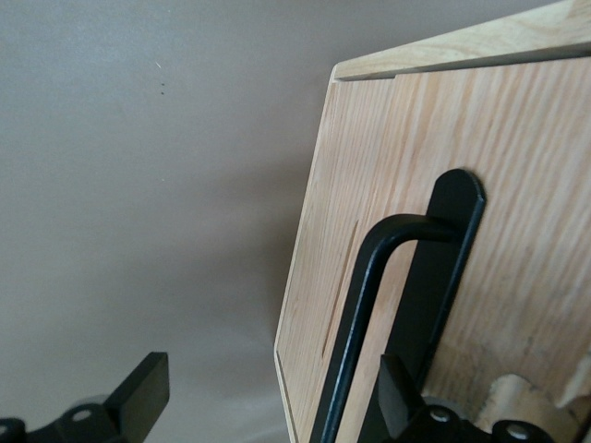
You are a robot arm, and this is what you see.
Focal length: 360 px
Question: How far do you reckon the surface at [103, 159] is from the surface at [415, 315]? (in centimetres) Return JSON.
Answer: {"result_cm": 30.8}

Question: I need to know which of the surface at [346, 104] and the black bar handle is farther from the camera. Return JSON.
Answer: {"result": "surface at [346, 104]"}

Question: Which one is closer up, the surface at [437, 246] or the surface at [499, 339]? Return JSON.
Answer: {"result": "surface at [499, 339]"}

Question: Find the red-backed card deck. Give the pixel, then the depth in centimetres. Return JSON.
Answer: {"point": null, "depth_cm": null}

